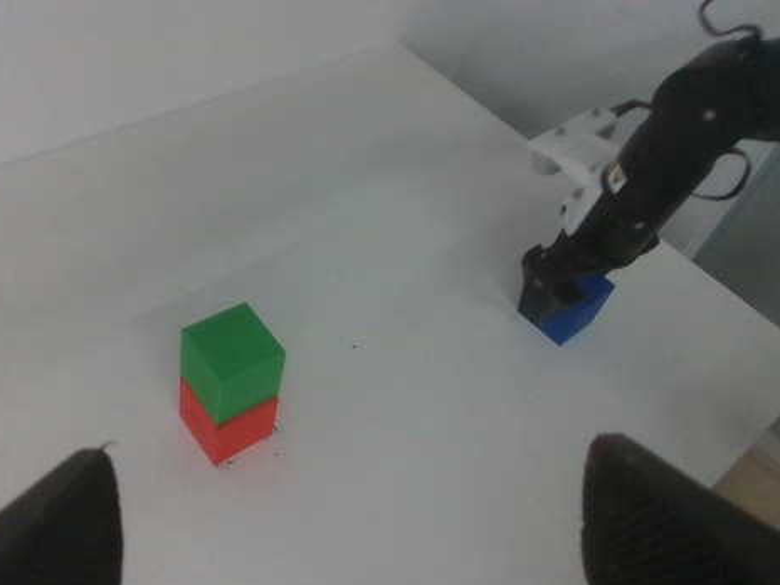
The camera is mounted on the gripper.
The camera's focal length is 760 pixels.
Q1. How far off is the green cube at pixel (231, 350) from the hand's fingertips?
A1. about 37 centimeters

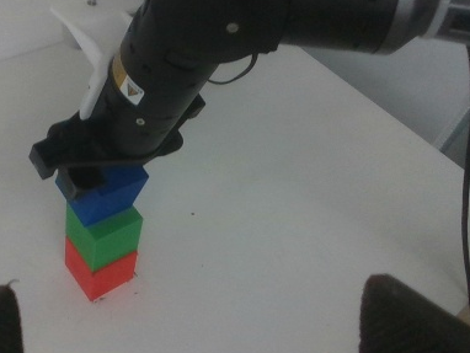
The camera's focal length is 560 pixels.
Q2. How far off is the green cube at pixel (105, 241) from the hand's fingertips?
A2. about 36 centimeters

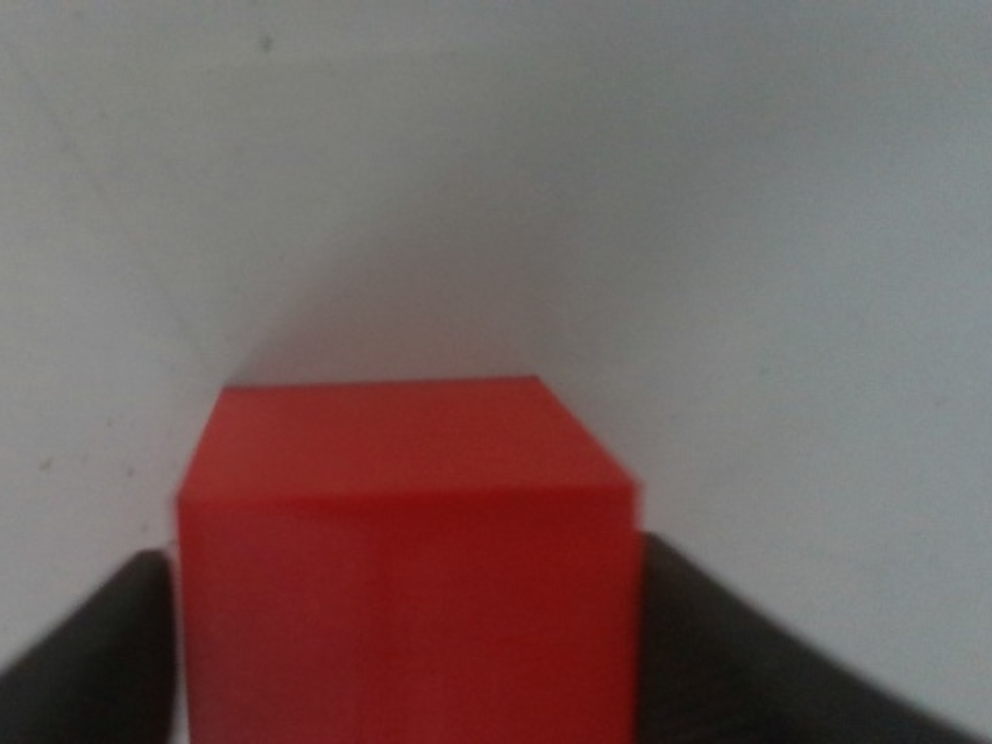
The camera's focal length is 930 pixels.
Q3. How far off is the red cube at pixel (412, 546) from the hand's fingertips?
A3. about 2 centimeters

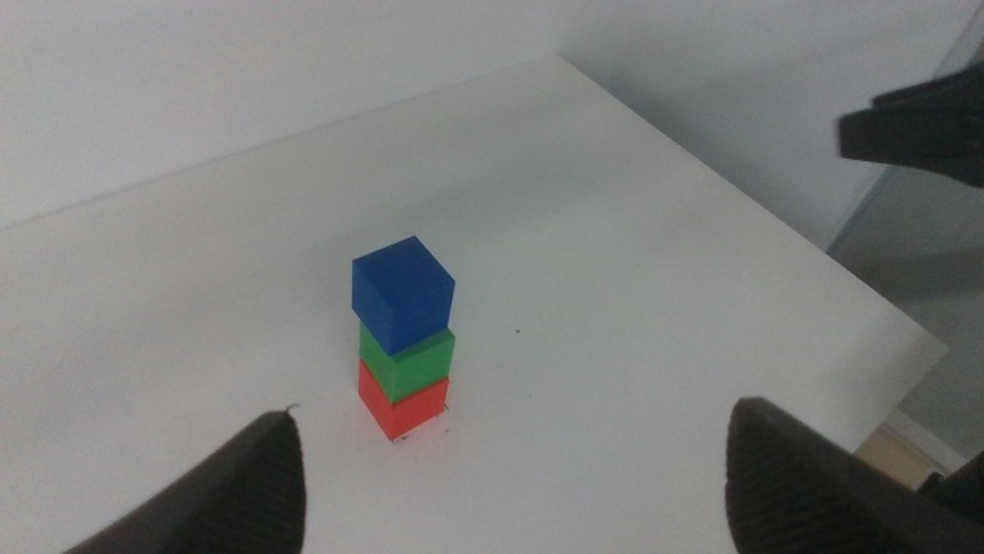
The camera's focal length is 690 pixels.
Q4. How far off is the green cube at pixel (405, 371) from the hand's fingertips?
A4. about 37 centimeters

